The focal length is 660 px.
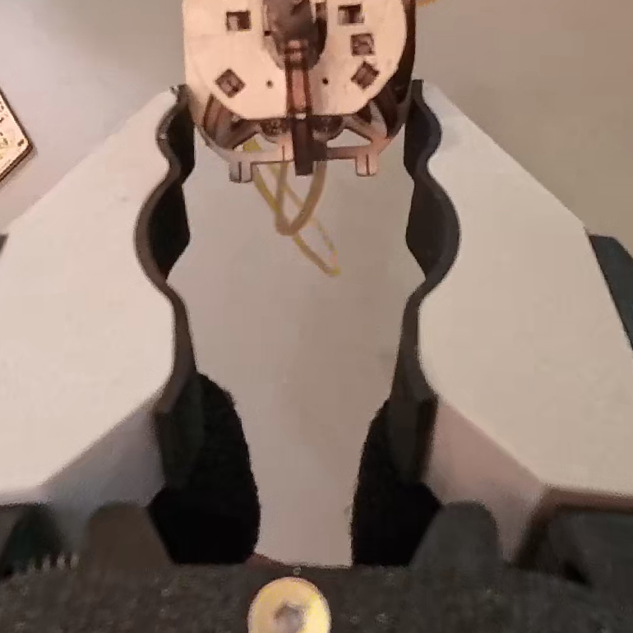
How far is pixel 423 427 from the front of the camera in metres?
0.077

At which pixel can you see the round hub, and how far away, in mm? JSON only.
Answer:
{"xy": [293, 35], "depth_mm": 94}

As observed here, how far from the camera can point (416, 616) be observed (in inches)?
2.24

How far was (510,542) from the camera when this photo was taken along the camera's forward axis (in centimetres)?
7.4

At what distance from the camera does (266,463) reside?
241mm

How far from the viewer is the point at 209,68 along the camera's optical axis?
100 millimetres

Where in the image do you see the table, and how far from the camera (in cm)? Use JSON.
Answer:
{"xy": [579, 57], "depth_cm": 23.2}

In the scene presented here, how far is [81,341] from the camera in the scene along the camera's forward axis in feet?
0.260

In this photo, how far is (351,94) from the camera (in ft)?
0.330

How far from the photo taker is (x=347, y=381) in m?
0.236

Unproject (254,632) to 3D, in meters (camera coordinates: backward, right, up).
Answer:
(-0.056, -0.005, -0.022)

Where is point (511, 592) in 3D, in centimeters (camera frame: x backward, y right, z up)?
(-5.8, 1.5, -2.0)
